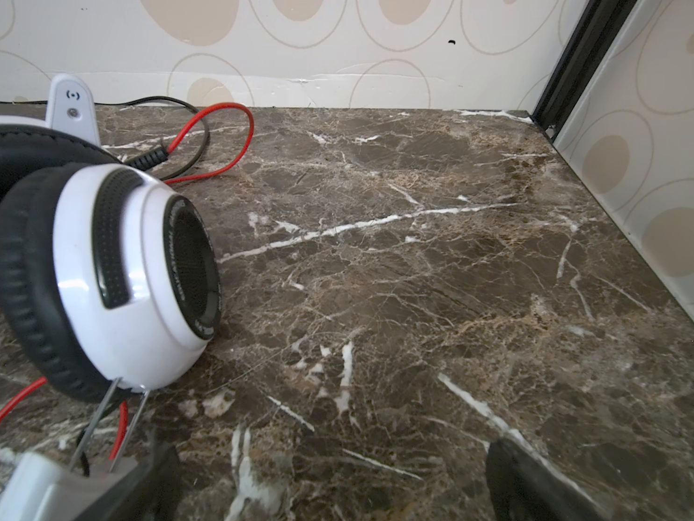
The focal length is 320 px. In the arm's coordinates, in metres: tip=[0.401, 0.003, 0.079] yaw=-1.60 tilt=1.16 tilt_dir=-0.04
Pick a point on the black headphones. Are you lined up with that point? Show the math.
Black headphones: pixel (107, 297)
Spot straight below the gripper: (329, 492)
Error right in the image ≈ -0.077 m
Error up in the image ≈ 0.044 m
Image right, in the arm's axes = (cos(yaw), sin(yaw)) = (cos(-1.60), sin(-1.60)) = (-0.029, -1.000)
Image up, in the arm's axes = (-sin(yaw), cos(yaw)) = (1.000, -0.029)
Move = error right · image right + error up · image up = -0.077 · (-0.029, -1.000) + 0.044 · (1.000, -0.029) = (0.046, 0.076) m
New position = tip + move = (0.401, 0.003) + (0.046, 0.076) = (0.447, 0.079) m
Distance to move = √(0.046² + 0.076²) = 0.089 m
Lined up (within 0.02 m)? 0.089 ≥ 0.02, so no
